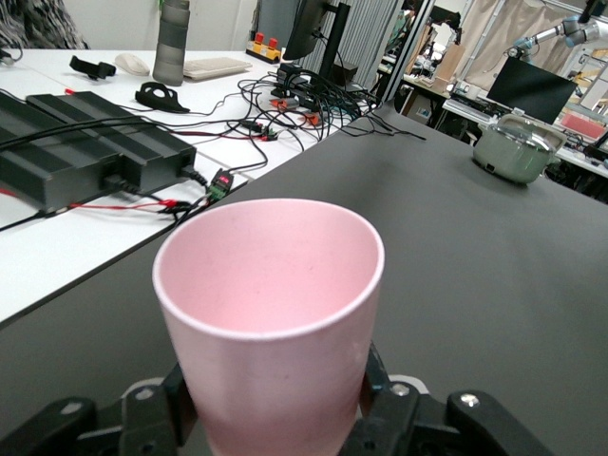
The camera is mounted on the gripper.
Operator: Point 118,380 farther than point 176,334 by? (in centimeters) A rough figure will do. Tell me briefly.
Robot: 22 cm behind.
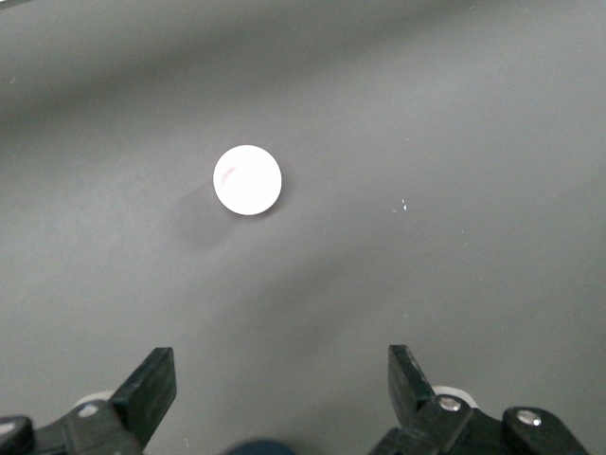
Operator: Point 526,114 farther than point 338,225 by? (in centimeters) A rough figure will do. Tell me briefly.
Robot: 9 cm behind.
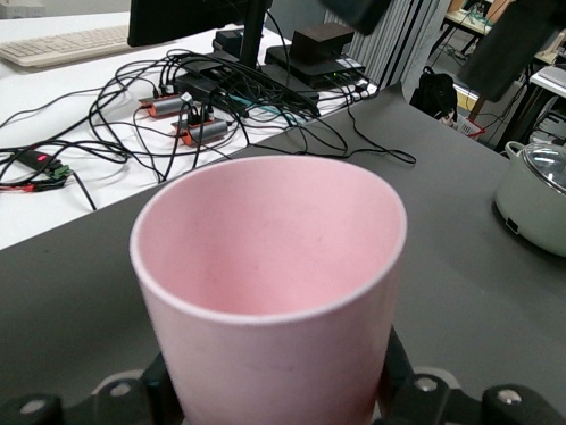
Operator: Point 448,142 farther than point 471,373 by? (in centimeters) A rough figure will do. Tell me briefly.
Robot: 54 cm behind.
